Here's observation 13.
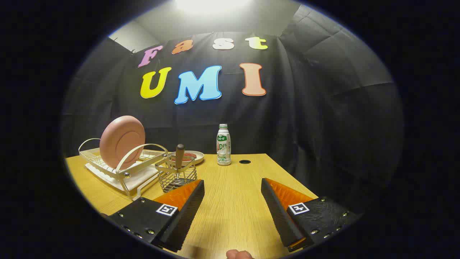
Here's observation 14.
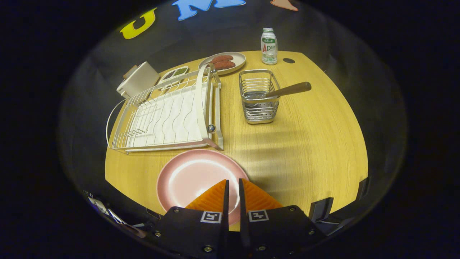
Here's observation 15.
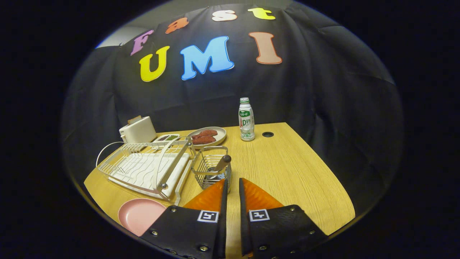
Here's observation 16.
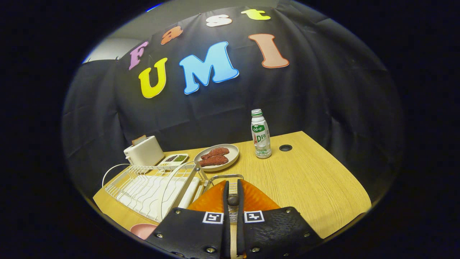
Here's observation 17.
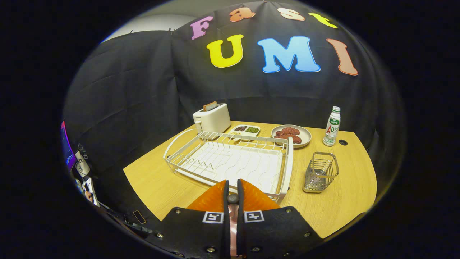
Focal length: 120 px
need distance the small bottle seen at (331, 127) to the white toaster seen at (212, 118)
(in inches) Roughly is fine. My estimate is 23 in.
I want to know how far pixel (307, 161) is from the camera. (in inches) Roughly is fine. Somewhere near 14 in.
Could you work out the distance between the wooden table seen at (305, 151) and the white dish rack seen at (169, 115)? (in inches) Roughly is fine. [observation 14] I get 16 in.
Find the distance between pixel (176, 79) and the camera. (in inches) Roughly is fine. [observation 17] Depth: 36 in.
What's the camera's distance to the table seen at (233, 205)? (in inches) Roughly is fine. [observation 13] Looks like 8 in.
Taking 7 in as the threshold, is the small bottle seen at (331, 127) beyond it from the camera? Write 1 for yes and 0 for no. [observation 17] 1
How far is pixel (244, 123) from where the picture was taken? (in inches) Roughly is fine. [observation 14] The camera is 11 in from pixel (244, 123).
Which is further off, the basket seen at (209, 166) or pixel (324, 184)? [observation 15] My answer is the basket seen at (209, 166).
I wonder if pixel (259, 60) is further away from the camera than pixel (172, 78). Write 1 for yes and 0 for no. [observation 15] 0
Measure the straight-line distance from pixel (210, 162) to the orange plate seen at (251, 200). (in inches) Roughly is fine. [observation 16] Roughly 15 in in a straight line.
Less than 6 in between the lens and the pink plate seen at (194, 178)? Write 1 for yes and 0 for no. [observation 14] 0
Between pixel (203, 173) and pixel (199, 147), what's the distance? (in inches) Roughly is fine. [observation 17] Roughly 8 in in a straight line.
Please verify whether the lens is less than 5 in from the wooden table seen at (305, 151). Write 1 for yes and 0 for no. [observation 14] 0
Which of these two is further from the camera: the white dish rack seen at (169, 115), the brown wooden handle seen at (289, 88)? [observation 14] That's the white dish rack.
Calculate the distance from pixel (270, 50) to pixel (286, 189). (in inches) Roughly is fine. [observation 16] About 28 in.
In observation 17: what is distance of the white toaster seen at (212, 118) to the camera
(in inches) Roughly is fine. 23 in.
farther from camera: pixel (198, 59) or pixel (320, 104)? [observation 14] Pixel (198, 59), I'd say.
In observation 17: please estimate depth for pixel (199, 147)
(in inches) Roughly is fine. I'd estimate 22 in.
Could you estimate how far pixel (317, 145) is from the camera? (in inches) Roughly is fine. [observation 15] I'd estimate 27 in.
